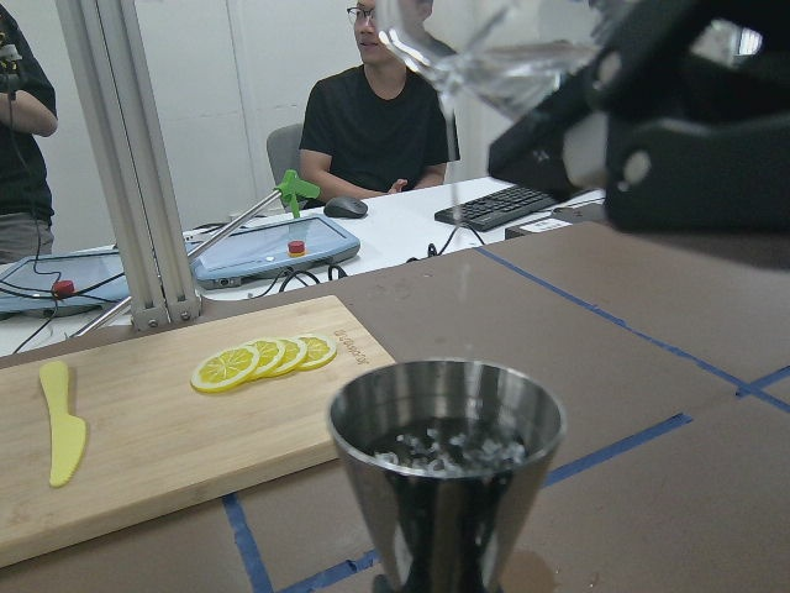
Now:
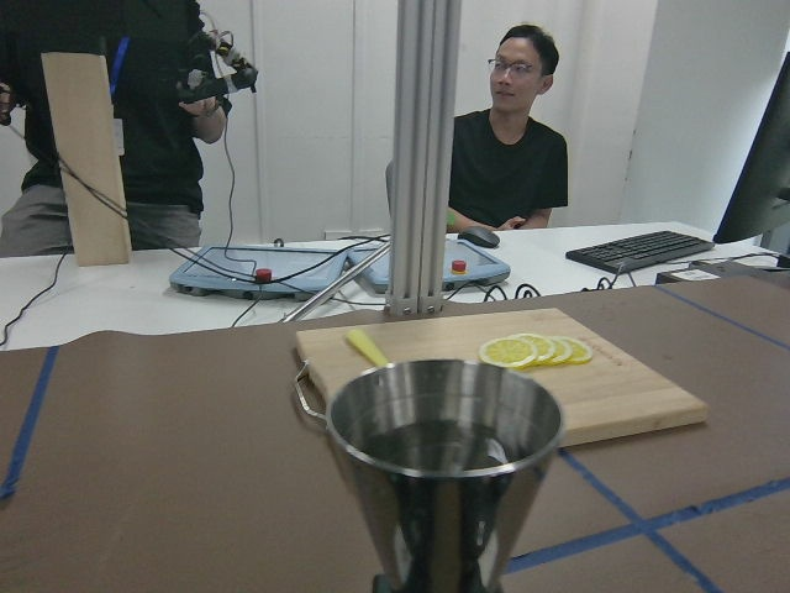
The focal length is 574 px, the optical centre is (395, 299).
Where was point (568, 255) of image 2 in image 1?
[436, 216]
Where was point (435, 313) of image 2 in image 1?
[190, 320]
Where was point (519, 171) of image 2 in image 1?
[403, 128]
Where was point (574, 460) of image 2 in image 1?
[241, 507]
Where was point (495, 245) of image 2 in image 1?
[362, 214]
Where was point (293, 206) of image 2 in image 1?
[190, 193]
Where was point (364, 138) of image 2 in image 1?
[256, 111]
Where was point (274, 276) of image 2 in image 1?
[77, 287]
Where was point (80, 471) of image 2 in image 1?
out of view
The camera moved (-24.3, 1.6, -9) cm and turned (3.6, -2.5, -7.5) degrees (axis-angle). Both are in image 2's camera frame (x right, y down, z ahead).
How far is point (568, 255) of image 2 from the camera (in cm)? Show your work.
In image 1: (436, 216)
Lens distortion: small
Corrected for the turn = (436, 216) rotated by (-3.6, 2.5, 7.5) degrees = (469, 260)
Disparity in x = 469 - 568 = -99 px
Pixels from centre = 469 - 395 = 74 px
Depth = (focal length × move right - pixels from centre × move ahead) / disparity = (574 × (-24.3) - 74 × (-9)) / (-99) = (-13948.2 - (-666)) / (-99) = -13282.2 / (-99) = 134.2 cm
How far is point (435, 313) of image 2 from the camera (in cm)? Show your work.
In image 1: (190, 320)
Lens distortion: small
Corrected for the turn = (190, 320) rotated by (-3.6, 2.5, 7.5) degrees = (214, 331)
Disparity in x = 214 - 435 = -221 px
Pixels from centre = 214 - 395 = -181 px
Depth = (focal length × move right - pixels from centre × move ahead) / disparity = (574 × (-24.3) - (-181) × (-9)) / (-221) = (-13948.2 - 1629) / (-221) = -15577.2 / (-221) = 70.5 cm
